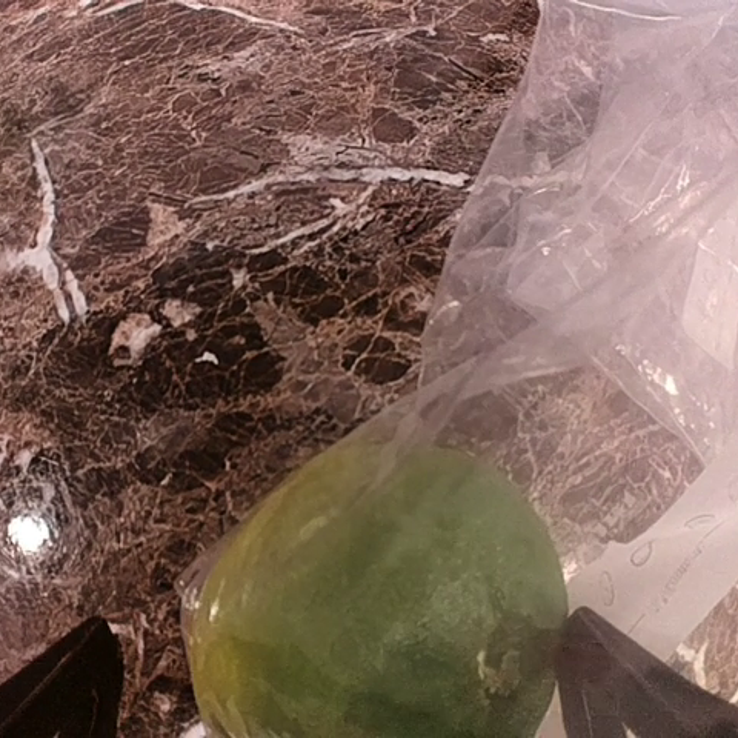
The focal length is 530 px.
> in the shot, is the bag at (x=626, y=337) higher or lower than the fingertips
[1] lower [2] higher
2
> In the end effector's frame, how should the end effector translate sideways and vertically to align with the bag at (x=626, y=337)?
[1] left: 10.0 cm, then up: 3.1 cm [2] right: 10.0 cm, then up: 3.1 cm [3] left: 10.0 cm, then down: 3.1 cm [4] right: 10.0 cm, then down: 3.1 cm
2
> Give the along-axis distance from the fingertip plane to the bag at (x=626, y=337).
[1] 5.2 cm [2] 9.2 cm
2
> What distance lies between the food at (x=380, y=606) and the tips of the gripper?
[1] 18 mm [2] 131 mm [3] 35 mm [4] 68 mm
1
